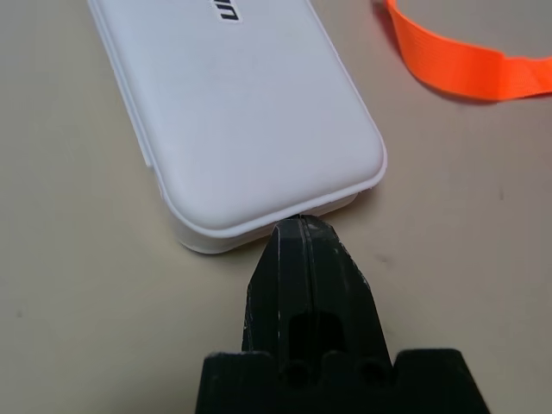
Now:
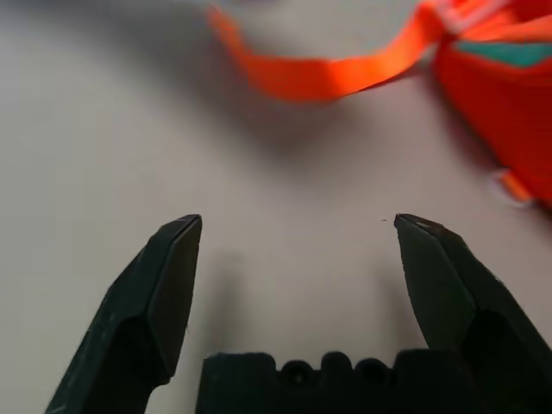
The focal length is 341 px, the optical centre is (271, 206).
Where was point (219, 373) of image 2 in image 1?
on the gripper
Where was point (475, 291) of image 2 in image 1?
on the gripper
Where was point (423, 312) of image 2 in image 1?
on the gripper
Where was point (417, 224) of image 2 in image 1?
on the gripper
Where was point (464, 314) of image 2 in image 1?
on the gripper
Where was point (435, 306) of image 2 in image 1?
on the gripper
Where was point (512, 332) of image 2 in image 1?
on the gripper
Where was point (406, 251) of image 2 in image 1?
on the gripper
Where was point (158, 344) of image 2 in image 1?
on the gripper
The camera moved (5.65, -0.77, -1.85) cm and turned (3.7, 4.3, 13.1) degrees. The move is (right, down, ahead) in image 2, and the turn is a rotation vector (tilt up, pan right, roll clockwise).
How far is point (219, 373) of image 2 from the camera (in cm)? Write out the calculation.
Same point in image 1: it moves with the camera, so can't triangulate
Estimated depth ≈ 6.0 cm
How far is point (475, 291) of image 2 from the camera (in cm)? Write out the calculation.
Same point in image 1: it moves with the camera, so can't triangulate
Estimated depth ≈ 7.8 cm
